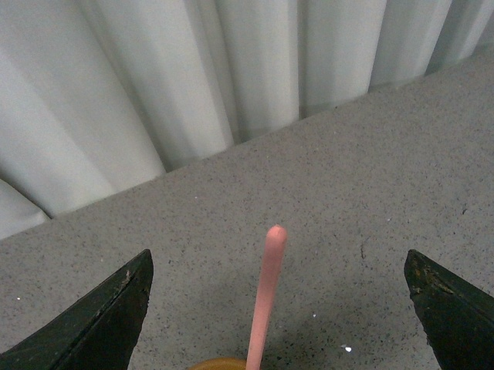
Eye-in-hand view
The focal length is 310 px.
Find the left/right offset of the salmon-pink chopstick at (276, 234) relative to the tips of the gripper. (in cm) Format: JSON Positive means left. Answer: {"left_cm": -0.4}
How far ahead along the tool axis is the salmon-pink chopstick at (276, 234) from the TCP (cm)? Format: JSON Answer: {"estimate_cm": 2.0}
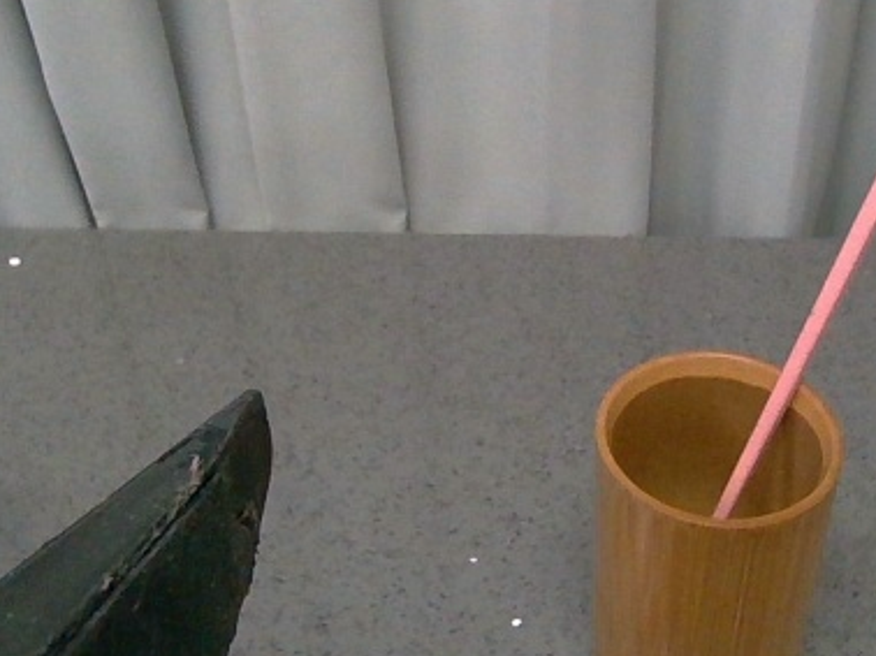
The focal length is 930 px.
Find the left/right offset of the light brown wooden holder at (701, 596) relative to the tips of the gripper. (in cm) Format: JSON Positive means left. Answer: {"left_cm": -3.9}
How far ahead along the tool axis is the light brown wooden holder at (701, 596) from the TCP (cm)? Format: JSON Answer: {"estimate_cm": 11.8}
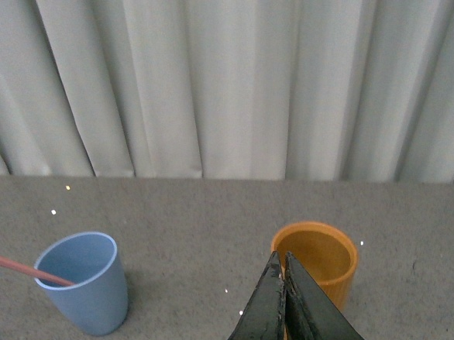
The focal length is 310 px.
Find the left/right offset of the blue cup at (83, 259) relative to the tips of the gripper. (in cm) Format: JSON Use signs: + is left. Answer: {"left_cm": 18.9}
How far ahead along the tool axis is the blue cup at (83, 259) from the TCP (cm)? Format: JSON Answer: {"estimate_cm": 17.5}
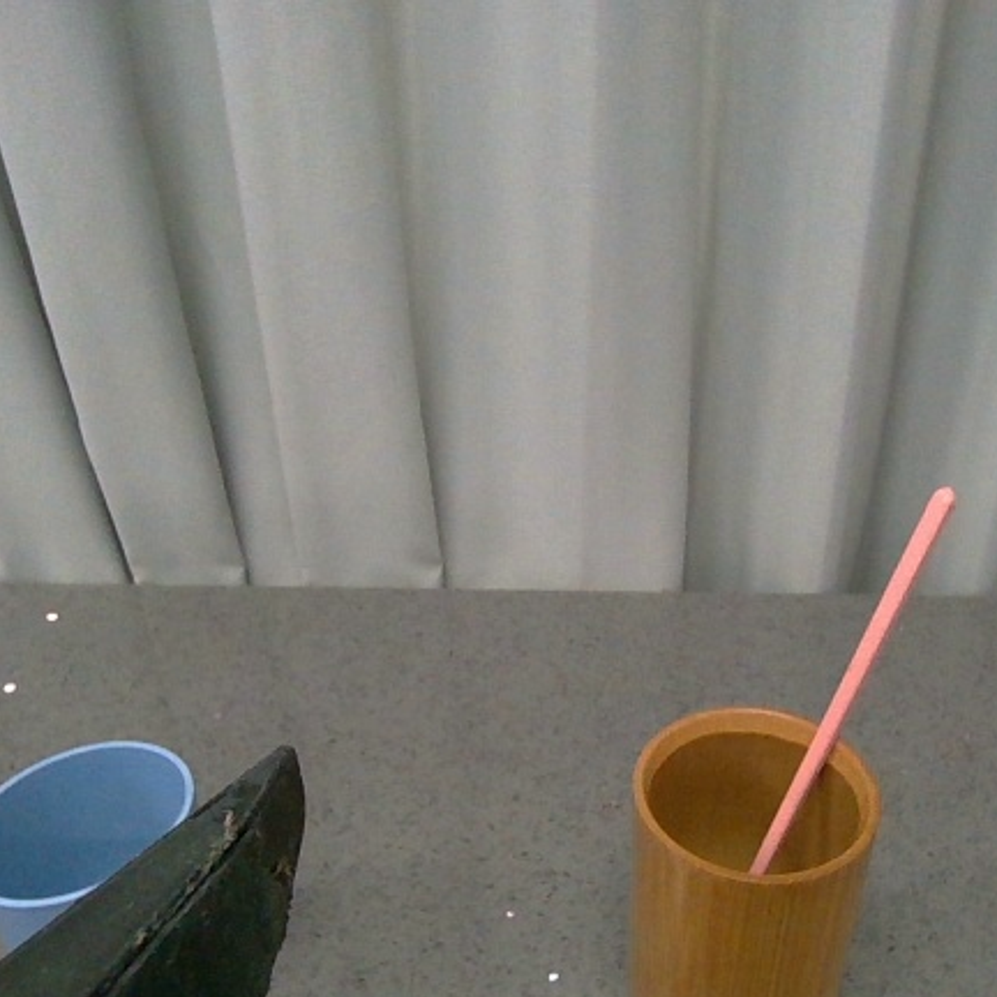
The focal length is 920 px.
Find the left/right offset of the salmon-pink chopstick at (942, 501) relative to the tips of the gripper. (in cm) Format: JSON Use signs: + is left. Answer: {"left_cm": -10.8}
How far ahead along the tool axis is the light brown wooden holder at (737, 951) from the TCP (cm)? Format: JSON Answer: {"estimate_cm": 11.7}
